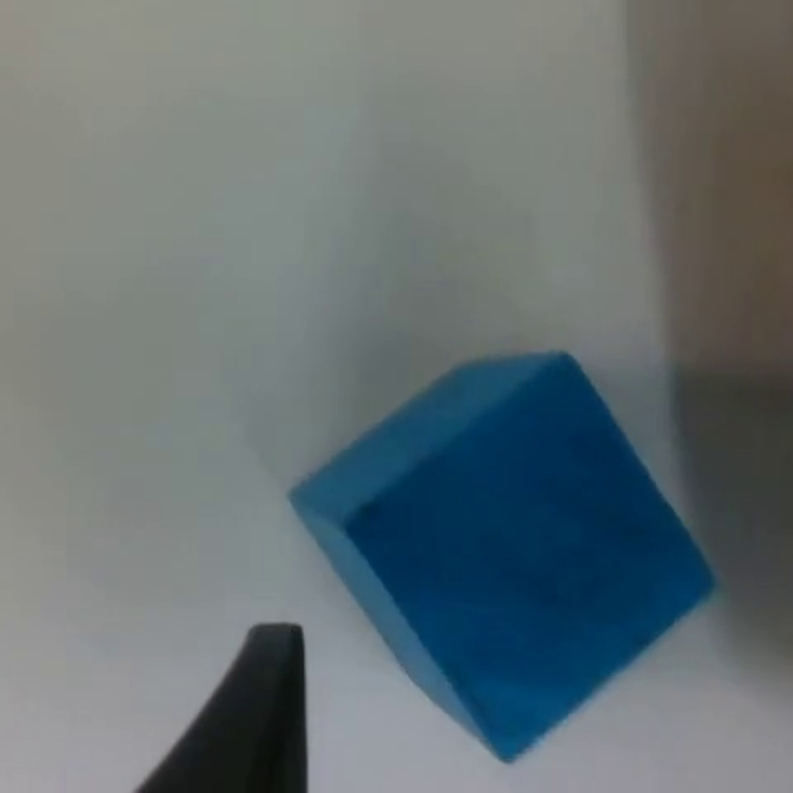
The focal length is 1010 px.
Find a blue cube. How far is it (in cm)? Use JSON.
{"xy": [512, 544], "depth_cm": 16.7}
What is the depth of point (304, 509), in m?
0.193
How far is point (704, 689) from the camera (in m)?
0.228
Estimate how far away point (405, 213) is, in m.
0.215
